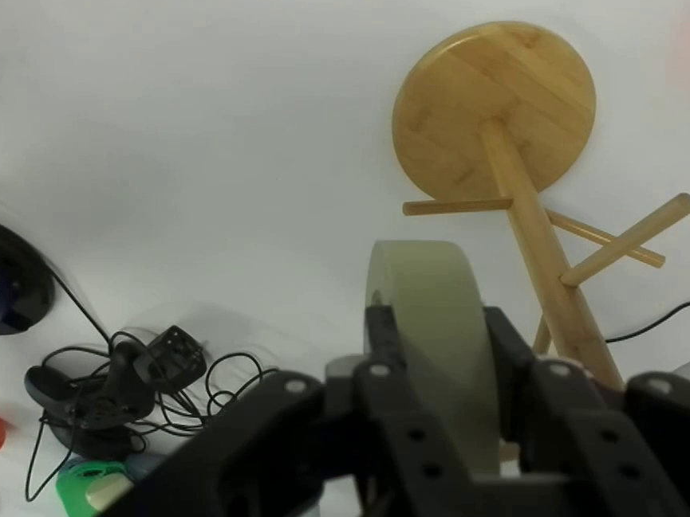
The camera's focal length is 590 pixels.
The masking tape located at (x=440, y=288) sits 16.4 centimeters from the camera.
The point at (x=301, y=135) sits 50.2 centimeters from the camera.
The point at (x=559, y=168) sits 49.6 centimeters from the camera.
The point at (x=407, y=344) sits 15.2 centimeters from the camera.
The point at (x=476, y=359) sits 15.2 centimeters from the camera.
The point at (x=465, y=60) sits 44.6 centimeters from the camera.
